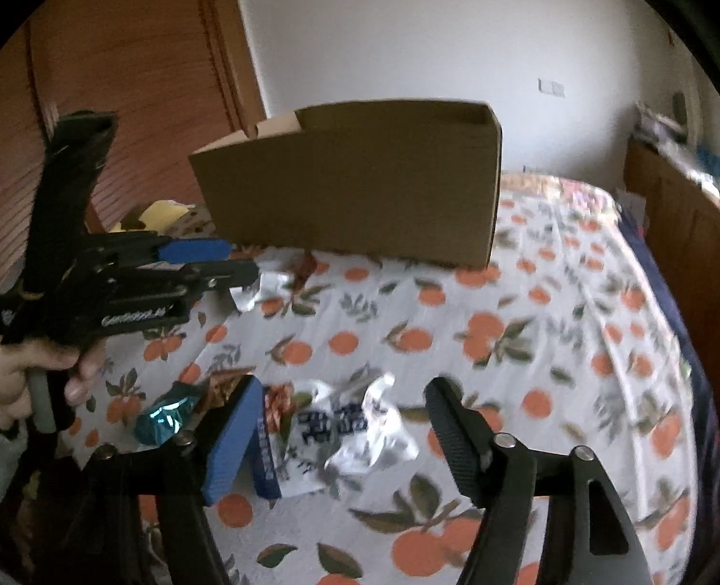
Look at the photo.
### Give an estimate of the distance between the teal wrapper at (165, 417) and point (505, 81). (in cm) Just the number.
201.1

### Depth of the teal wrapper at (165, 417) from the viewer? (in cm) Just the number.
14.3

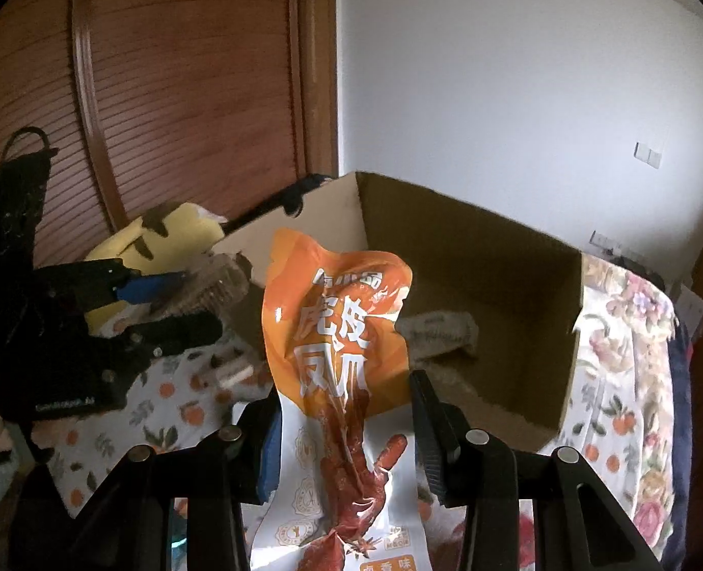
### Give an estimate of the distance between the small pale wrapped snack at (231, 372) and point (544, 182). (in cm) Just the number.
182.2

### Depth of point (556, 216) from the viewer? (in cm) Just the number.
152.7

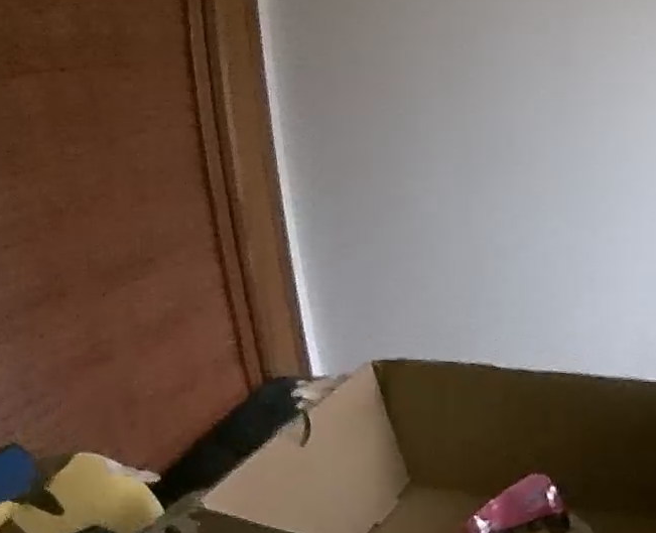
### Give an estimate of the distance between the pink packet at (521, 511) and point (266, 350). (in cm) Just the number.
97.8

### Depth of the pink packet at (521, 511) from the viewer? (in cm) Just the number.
39.3

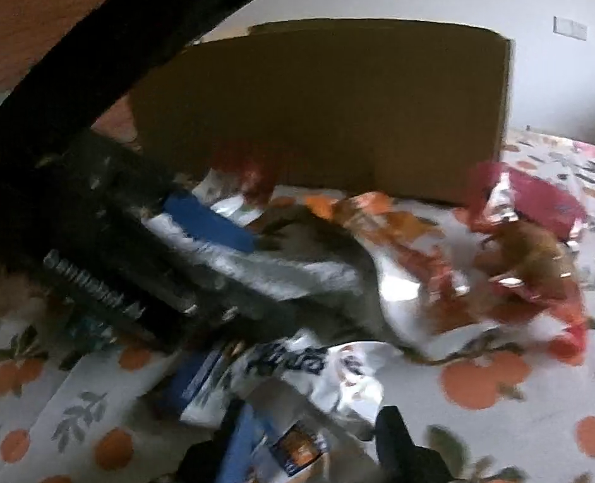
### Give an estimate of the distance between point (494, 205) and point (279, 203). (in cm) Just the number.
15.0

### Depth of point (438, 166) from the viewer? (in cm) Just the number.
25.0

